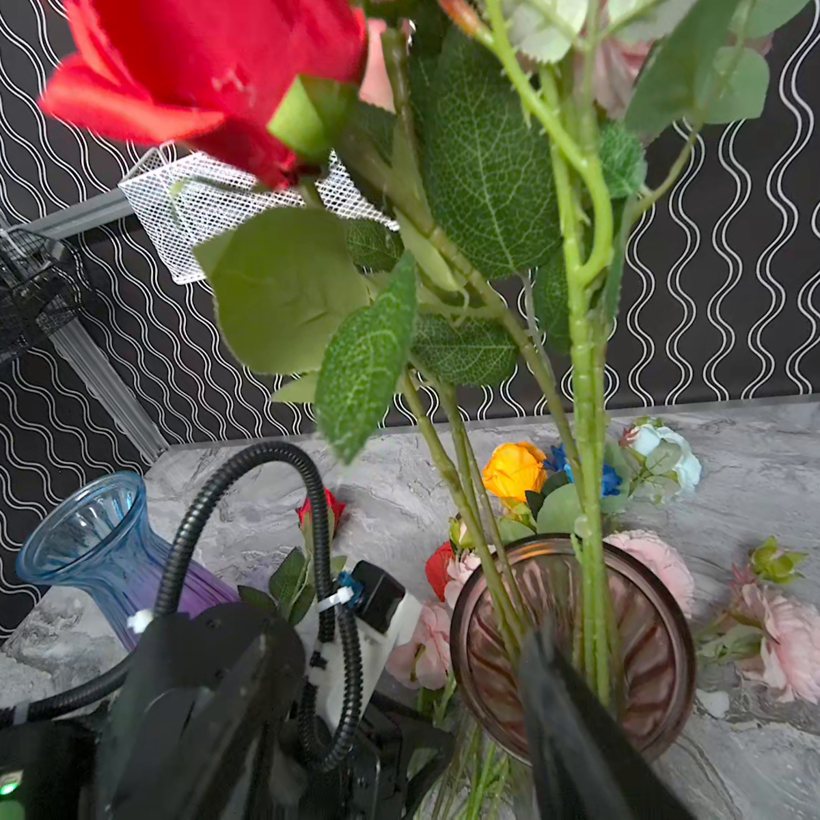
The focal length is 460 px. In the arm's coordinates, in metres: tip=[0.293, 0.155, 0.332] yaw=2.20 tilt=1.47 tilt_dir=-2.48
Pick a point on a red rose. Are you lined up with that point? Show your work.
Red rose: pixel (180, 70)
Spot straight below the gripper: below the picture
Gap right in the picture ≈ -0.004 m
Gap up in the picture ≈ 0.040 m
Picture right, in the arm's axes = (cos(yaw), sin(yaw)) = (cos(2.20), sin(2.20)) = (-0.589, 0.808)
Picture up, in the arm's axes = (-sin(yaw), cos(yaw)) = (-0.808, -0.589)
Move = gap right × picture right + gap up × picture up = -0.004 × (-0.589, 0.808) + 0.040 × (-0.808, -0.589) = (-0.030, -0.027) m
New position = tip + move = (0.293, 0.155) + (-0.030, -0.027) = (0.263, 0.128) m
Length of the move = √((-0.030)² + (-0.027)²) = 0.040 m
Lined up (within 0.02 m)? 0.040 ≥ 0.02, so no
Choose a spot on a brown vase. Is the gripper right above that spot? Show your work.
Brown vase: pixel (658, 659)
Spot straight below the gripper: below the picture
Gap right in the picture ≈ 0.076 m
Gap up in the picture ≈ 0.050 m
Picture right, in the arm's axes = (cos(yaw), sin(yaw)) = (cos(2.20), sin(2.20)) = (-0.589, 0.808)
Picture up, in the arm's axes = (-sin(yaw), cos(yaw)) = (-0.808, -0.589)
Move = gap right × picture right + gap up × picture up = 0.076 × (-0.589, 0.808) + 0.050 × (-0.808, -0.589) = (-0.085, 0.032) m
New position = tip + move = (0.293, 0.155) + (-0.085, 0.032) = (0.208, 0.187) m
Length of the move = √((-0.085)² + 0.032²) = 0.091 m
Lined up (within 0.02 m)? 0.091 ≥ 0.02, so no
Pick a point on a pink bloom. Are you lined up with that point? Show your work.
Pink bloom: pixel (672, 565)
Spot straight below the gripper: below the picture
Gap right in the picture ≈ 0.150 m
Gap up in the picture ≈ 0.185 m
Picture right, in the arm's axes = (cos(yaw), sin(yaw)) = (cos(2.20), sin(2.20)) = (-0.589, 0.808)
Picture up, in the arm's axes = (-sin(yaw), cos(yaw)) = (-0.808, -0.589)
Move = gap right × picture right + gap up × picture up = 0.150 × (-0.589, 0.808) + 0.185 × (-0.808, -0.589) = (-0.238, 0.012) m
New position = tip + move = (0.293, 0.155) + (-0.238, 0.012) = (0.055, 0.167) m
Length of the move = √((-0.238)² + 0.012²) = 0.238 m
Lined up (within 0.02 m)? 0.238 ≥ 0.02, so no
